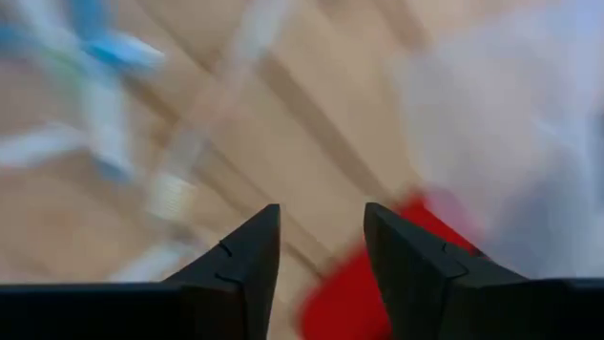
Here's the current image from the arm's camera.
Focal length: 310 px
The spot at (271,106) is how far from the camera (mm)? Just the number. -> 220
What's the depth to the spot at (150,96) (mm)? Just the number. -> 197
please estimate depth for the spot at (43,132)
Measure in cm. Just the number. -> 18.7
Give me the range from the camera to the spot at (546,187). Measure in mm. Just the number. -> 311
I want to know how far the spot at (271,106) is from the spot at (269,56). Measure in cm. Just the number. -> 3.3
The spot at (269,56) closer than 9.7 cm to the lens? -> no
